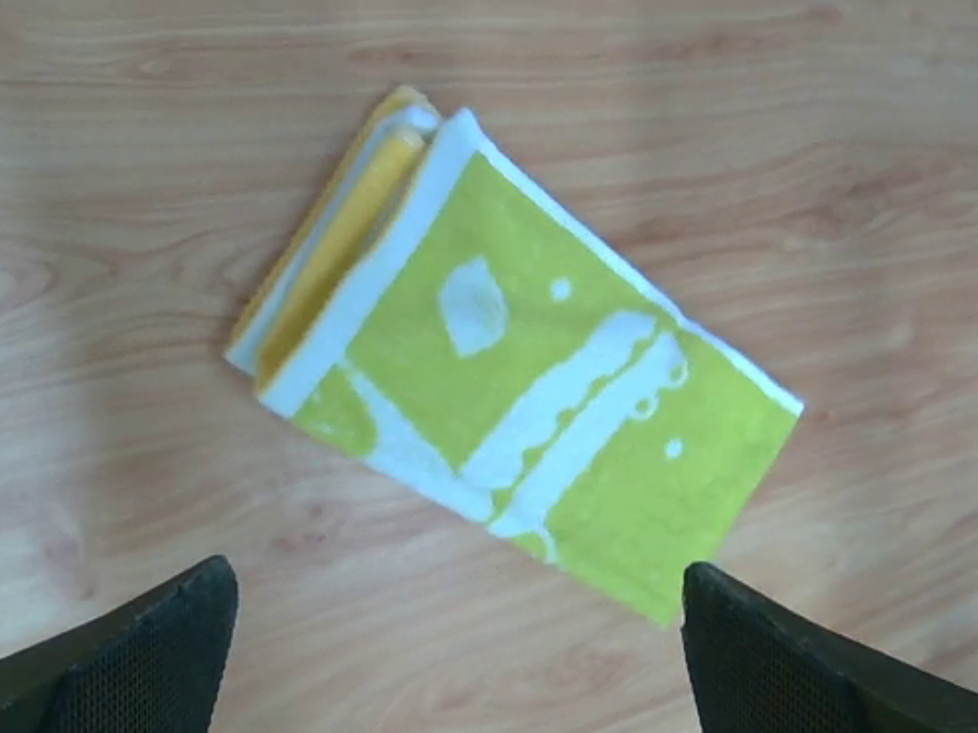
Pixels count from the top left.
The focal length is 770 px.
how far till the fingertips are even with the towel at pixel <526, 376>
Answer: 0.158 metres.
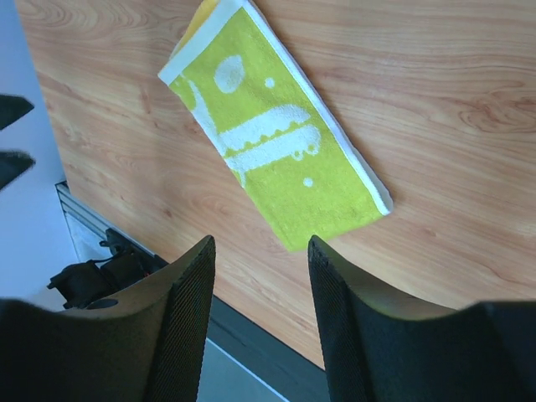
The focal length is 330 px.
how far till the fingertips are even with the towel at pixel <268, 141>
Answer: 0.164 metres.
